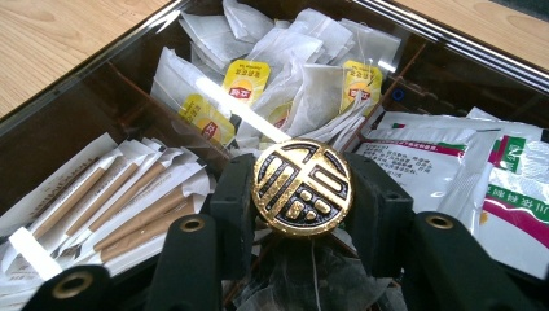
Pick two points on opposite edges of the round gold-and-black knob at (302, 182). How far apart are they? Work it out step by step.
Real span ≈ 3.1 cm
Edge pixels: (302, 139), (302, 236)
Span in the image = 236 - 139 = 97 px
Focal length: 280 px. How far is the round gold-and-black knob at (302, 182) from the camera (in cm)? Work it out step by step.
Depth = focal length × real span / span in the image = 280 × 3.1 / 97 = 8.9 cm
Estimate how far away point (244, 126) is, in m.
0.134
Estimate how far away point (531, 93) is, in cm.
14.3
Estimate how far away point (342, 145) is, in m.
0.130
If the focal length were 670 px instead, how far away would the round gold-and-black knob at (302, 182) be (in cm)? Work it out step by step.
Depth = focal length × real span / span in the image = 670 × 3.1 / 97 = 21.4 cm
